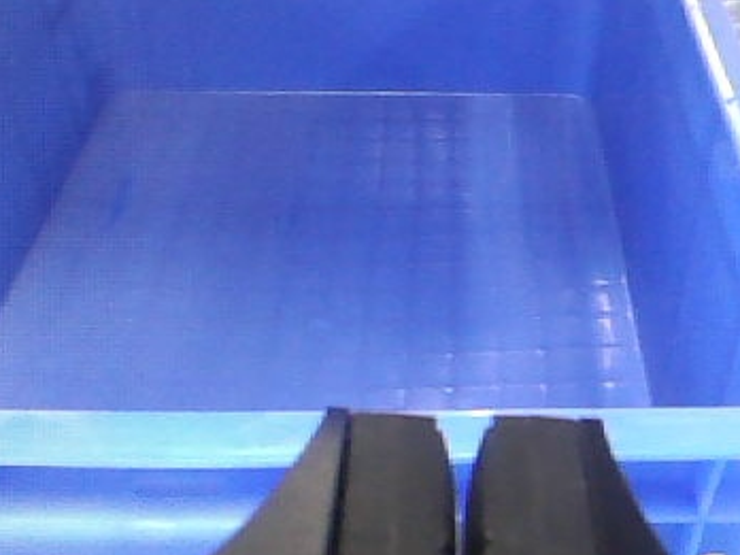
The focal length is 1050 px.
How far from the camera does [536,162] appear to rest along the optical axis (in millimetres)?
572

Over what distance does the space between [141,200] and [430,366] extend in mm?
197

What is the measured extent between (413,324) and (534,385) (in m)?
0.07

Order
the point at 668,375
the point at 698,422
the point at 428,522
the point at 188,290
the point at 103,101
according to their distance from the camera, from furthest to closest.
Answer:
the point at 103,101, the point at 188,290, the point at 668,375, the point at 698,422, the point at 428,522

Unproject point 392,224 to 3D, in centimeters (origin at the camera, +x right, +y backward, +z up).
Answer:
(1.1, -54.0, 2.7)

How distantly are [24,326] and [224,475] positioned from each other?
287 millimetres

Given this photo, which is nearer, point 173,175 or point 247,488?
point 247,488

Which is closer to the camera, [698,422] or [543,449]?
[543,449]

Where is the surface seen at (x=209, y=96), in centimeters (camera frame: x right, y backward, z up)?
(-9.7, -64.2, 11.0)

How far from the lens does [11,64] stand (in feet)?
1.67

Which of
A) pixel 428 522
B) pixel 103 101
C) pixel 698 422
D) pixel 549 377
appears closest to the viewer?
pixel 428 522

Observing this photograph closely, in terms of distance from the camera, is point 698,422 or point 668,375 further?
point 668,375

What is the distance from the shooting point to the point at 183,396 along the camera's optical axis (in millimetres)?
454

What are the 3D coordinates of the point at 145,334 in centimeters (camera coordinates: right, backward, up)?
(-10.1, -48.3, -2.6)

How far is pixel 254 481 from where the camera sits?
0.23m

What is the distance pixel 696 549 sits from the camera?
0.25 metres

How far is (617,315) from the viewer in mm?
476

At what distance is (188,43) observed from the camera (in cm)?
62.6

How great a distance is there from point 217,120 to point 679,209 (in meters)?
0.32

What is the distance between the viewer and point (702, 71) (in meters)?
0.36

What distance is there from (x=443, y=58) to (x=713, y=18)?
10.25 inches

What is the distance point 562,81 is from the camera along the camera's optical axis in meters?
0.61

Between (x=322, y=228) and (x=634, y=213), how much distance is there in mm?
159
